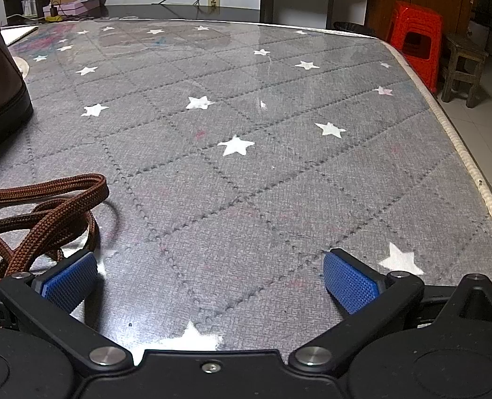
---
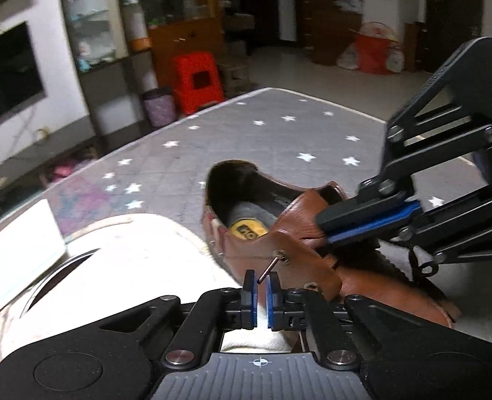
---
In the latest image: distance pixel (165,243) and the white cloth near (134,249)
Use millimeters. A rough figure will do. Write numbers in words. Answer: thirty-eight millimetres
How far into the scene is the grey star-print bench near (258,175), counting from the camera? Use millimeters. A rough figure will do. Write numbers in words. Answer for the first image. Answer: one hundred ninety-nine millimetres
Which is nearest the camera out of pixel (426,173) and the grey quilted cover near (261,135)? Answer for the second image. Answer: pixel (426,173)
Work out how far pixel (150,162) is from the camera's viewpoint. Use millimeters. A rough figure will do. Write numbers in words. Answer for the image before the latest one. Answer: two hundred three millimetres
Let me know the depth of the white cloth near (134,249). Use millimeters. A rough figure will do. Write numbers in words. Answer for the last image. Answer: two hundred eighty-two millimetres
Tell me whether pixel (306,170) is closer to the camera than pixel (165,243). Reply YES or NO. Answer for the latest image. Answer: NO
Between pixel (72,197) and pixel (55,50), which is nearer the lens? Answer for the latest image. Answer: pixel (72,197)
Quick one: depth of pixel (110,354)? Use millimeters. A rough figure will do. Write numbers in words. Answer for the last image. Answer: fifty-six millimetres
